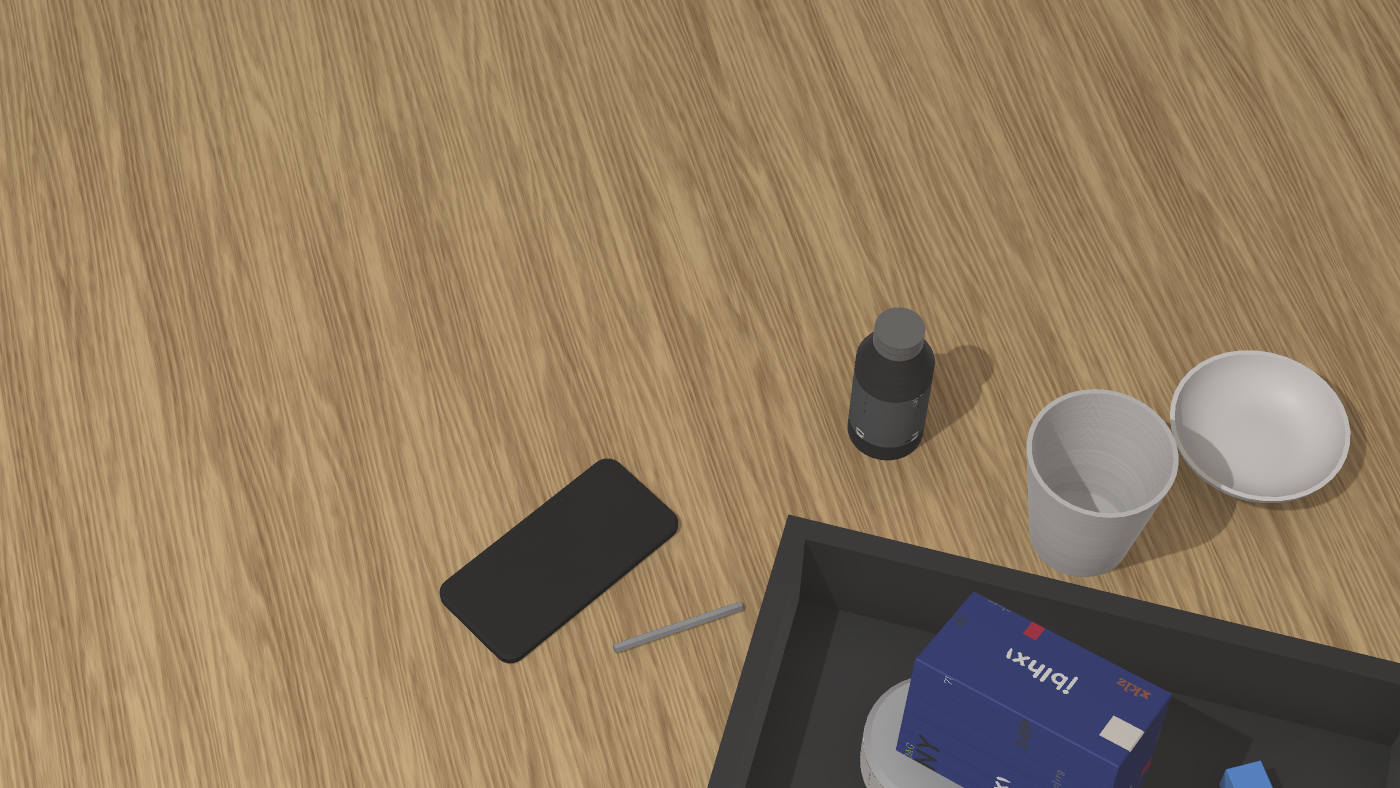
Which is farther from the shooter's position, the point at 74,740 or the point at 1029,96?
the point at 1029,96

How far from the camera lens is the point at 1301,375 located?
1.54 m

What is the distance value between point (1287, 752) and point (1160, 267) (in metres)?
0.35

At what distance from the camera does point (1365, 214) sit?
1.64m

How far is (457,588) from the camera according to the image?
1.46 metres

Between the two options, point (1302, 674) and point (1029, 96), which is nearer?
point (1302, 674)

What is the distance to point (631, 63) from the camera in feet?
5.59

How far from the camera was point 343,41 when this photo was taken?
1710mm

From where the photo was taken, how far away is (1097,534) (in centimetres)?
142.2

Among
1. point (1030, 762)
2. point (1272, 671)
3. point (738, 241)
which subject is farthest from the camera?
point (738, 241)

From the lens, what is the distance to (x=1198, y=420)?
154.0 centimetres

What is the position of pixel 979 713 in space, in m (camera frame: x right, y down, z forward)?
(0.148, 0.169, 1.303)

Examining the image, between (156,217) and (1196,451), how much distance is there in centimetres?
69.1

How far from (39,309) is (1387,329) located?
0.87 meters

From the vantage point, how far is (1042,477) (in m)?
1.48

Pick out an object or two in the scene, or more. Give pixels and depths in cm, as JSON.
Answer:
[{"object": "phone", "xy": [558, 560], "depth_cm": 147.5}, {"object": "bowl", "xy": [1259, 426], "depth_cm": 154.1}]

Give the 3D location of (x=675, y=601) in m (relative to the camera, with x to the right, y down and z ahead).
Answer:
(-0.015, 0.124, 1.470)

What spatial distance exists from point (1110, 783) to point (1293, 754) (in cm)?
19.3
